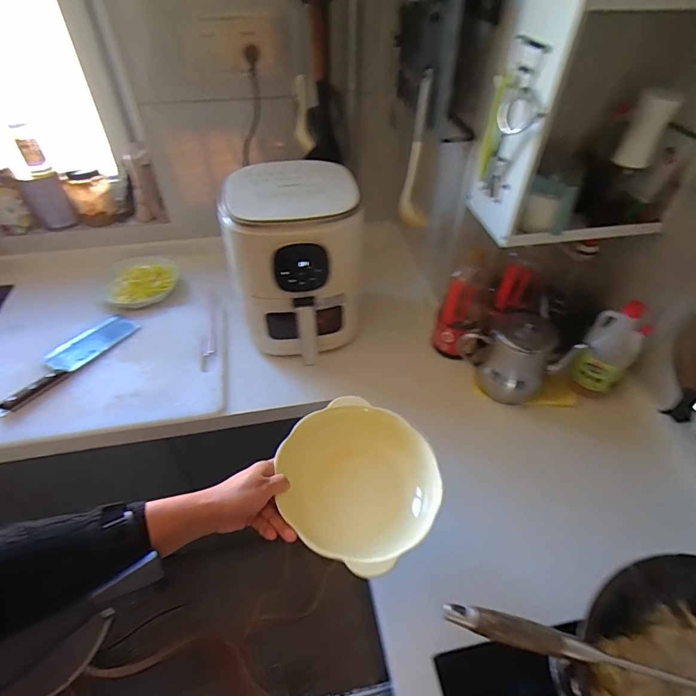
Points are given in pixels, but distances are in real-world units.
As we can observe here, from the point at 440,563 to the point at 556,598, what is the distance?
0.193 metres

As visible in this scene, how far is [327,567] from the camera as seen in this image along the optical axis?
1.353m

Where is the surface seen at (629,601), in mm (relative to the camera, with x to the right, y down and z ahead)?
(326, 294, 498)

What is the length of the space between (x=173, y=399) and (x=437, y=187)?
685 mm

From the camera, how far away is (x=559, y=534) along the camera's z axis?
2.476 feet

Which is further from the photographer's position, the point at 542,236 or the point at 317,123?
the point at 317,123

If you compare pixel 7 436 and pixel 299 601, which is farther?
pixel 299 601

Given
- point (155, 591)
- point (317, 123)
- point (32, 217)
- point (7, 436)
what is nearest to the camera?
point (7, 436)

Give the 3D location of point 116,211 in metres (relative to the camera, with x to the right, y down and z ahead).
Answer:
(-0.624, -0.368, 1.159)

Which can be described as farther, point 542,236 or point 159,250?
point 159,250

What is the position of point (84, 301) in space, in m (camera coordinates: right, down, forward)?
(-0.646, -0.115, 1.056)

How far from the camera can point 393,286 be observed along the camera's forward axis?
106.6 centimetres

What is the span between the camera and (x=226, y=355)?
0.942 metres

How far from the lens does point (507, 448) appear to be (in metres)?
0.817

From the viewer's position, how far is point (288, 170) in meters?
0.872

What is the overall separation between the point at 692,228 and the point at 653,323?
0.548ft

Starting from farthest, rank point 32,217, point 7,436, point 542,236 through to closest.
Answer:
point 32,217
point 7,436
point 542,236

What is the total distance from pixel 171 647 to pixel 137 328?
0.948 m

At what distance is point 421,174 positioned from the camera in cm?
87.0

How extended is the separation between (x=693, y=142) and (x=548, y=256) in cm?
27.2

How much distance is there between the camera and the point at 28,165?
3.428 ft

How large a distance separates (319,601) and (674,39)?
5.023 ft

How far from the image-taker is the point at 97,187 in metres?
1.095
